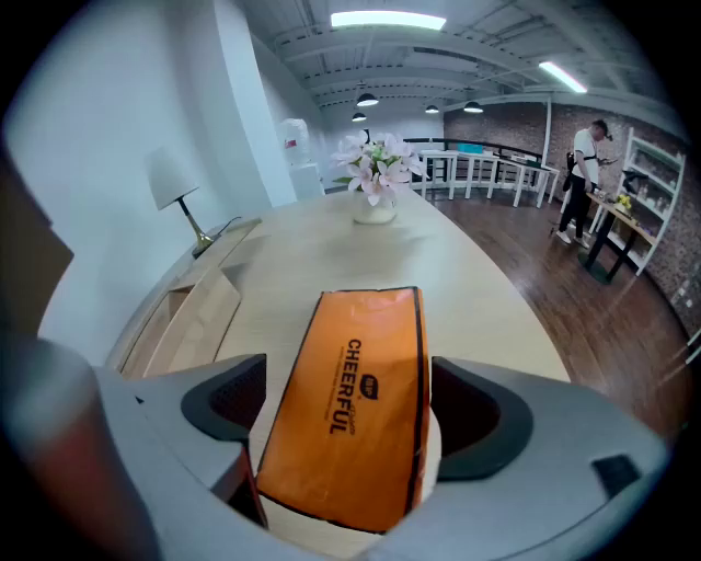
Query: need distance the spot at pixel <345, 364> to the pack at pixel <367, 362>
Result: 1.4 cm
Query: Any idea how far the spot at pixel <403, 241> is from the spot at pixel <423, 218>?
Result: 11.9 cm
Query: camera to the pack at pixel <367, 362> distance pls
Result: 9.7 cm
Query: Where along the depth axis is the spot at pixel <374, 353>, counting from the camera?
Result: 9.9 cm
